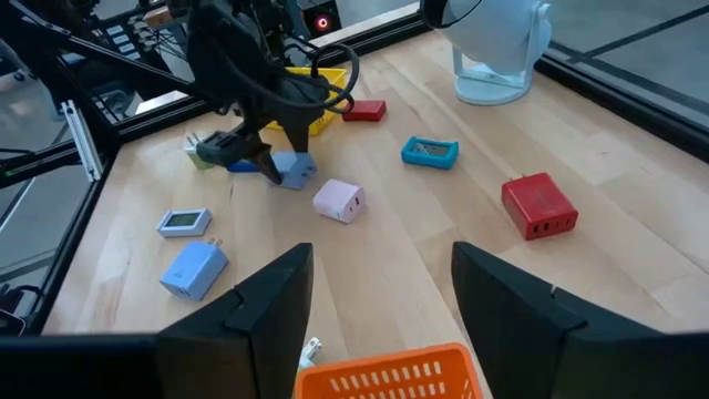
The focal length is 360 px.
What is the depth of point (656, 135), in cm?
38.6
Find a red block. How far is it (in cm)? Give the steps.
Position in the image: (538, 205)
Opposite edges: (520, 177), (557, 234)
Apparent size = sqrt((557 - 520)^2 + (234 - 177)^2) = 68 px
Real size ≈ 6.3 cm
Depth = focal length * real size / apparent size = 360 * 6.3 / 68 = 33.4 cm
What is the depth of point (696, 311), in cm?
25.8
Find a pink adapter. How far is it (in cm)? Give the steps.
Position in the image: (339, 202)
Opposite edges: (317, 193), (361, 207)
Apparent size = sqrt((361 - 317)^2 + (207 - 193)^2) = 46 px
Real size ≈ 5.3 cm
Depth = focal length * real size / apparent size = 360 * 5.3 / 46 = 41.5 cm
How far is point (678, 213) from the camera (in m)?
0.317
